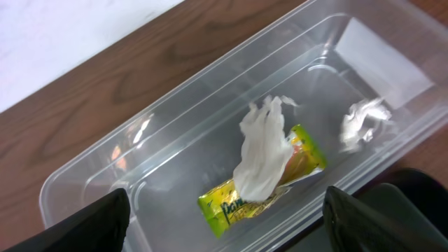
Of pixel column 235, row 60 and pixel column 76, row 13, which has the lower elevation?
pixel column 76, row 13

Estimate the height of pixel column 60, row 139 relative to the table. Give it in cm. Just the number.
0.0

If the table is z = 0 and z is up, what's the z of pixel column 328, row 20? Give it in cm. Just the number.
7.7

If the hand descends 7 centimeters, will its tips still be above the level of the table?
Yes

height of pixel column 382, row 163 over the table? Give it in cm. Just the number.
2.9

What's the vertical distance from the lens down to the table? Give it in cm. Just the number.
26.1

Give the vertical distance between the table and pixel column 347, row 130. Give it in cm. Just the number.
1.8

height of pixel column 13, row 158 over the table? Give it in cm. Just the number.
0.0

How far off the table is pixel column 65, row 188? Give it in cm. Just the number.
9.6

